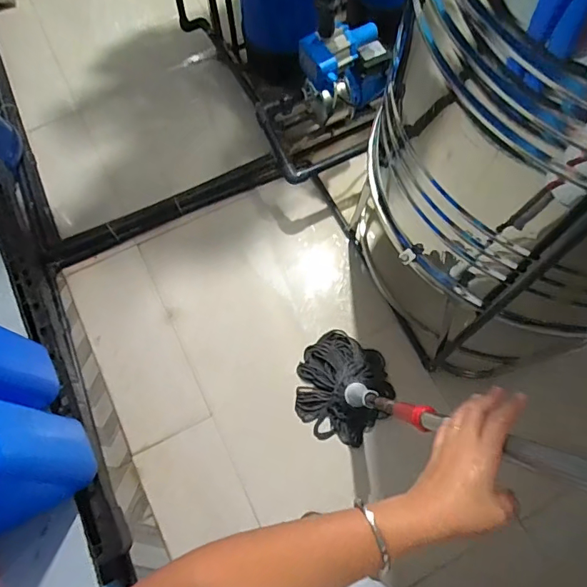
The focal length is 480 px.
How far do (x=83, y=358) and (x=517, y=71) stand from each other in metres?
1.310

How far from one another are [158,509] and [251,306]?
618mm

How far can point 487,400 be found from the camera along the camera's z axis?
48.4 cm

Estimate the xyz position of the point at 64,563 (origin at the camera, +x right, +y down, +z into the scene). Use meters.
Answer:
(-0.509, 0.601, 1.061)

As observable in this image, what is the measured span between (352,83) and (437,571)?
131.6cm

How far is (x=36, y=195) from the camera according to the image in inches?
63.55

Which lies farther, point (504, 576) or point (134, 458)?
point (134, 458)

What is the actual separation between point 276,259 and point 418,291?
437 mm

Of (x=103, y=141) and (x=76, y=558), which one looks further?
(x=103, y=141)

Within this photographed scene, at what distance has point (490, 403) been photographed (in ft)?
1.559

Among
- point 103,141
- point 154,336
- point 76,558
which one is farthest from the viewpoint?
point 103,141

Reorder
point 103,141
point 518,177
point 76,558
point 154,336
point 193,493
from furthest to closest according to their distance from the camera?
1. point 103,141
2. point 154,336
3. point 193,493
4. point 76,558
5. point 518,177

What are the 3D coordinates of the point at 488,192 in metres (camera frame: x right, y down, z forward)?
(0.377, -0.196, 0.926)

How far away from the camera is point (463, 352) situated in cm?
127.5

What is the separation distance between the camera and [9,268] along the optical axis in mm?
1375

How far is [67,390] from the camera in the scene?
1.230 metres

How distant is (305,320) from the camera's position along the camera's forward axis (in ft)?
4.744

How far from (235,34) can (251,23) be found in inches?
6.57

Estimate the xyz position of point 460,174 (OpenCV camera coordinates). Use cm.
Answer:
(32.8, -23.4, 93.9)

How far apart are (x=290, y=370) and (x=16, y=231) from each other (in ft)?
3.011

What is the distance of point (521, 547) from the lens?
1.138m

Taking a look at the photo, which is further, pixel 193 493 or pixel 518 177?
pixel 193 493

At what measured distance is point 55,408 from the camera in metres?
1.186
